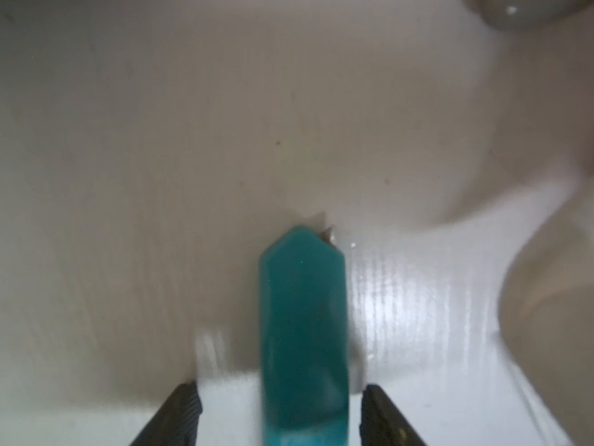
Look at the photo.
What's the distance from my viewpoint to the point at 322,54, in inches? -> roughly 2.7 in
Depth ordering question: the point at 199,250 in front of the point at 494,389 relative to the camera? -> yes
What depth would a depth sensor at the camera report for the point at 411,158, in inches? -> roughly 3.1 in
is the camera less than 7.4 in away from the point at 452,295 -> yes
How far is the point at 432,14 from me, looking through this camera, in inches? -> roughly 2.7 in
What is the depth value of the point at 540,273, in inches? -> roughly 3.6 in
Compute the norm of the vector from the point at 199,250 to the point at 432,14. [inches] -> roughly 3.0 in
